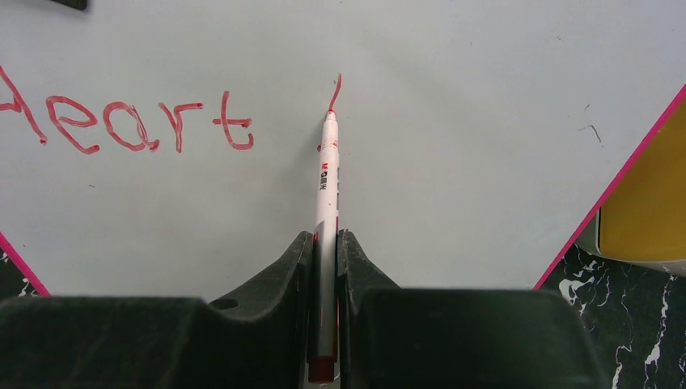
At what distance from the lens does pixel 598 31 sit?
177 mm

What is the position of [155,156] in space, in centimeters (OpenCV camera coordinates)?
(-10.4, -2.3, 19.3)

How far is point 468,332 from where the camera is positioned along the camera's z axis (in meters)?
0.032

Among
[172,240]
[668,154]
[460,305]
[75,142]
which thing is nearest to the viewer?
[460,305]

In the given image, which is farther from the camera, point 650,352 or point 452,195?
point 650,352

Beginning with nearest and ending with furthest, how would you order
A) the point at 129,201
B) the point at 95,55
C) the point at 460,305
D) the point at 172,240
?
1. the point at 460,305
2. the point at 95,55
3. the point at 129,201
4. the point at 172,240

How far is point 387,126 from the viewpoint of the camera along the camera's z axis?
0.198m

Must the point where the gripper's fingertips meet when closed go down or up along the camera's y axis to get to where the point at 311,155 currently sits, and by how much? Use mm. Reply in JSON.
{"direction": "up", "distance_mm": 43}

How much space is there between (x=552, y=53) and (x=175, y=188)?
0.733 ft

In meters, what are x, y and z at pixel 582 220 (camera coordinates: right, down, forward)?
(0.190, 0.018, 0.276)

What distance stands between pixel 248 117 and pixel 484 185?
0.517 feet

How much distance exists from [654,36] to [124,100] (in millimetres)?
275

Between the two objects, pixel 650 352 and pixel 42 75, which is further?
pixel 650 352

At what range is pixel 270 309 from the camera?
0.067 metres

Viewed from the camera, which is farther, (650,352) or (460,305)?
(650,352)

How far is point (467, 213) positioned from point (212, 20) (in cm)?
19.8

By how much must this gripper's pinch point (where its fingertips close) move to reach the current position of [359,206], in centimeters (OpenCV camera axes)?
(1.8, -1.2, 8.6)

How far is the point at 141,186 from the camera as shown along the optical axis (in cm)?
20.5

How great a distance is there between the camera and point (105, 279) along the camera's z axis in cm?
25.0

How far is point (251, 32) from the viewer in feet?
0.520

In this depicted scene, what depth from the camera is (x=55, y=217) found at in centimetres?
21.1

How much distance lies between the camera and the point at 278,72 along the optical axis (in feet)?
0.564

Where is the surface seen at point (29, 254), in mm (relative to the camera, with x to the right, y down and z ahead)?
(-206, 37, 227)

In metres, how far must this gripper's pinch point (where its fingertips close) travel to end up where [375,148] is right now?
0.079

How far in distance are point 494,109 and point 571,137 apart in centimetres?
6.2

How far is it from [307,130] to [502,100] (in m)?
0.111

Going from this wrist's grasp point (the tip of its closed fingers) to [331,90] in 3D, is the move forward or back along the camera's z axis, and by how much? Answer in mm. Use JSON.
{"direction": "forward", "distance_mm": 32}
